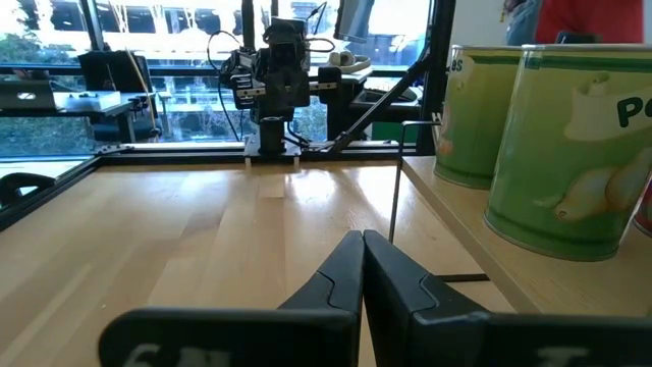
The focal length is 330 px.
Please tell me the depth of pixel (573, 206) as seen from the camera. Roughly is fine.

15 centimetres

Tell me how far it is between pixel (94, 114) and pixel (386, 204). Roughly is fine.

177 centimetres

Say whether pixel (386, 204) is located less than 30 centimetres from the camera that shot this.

Nope

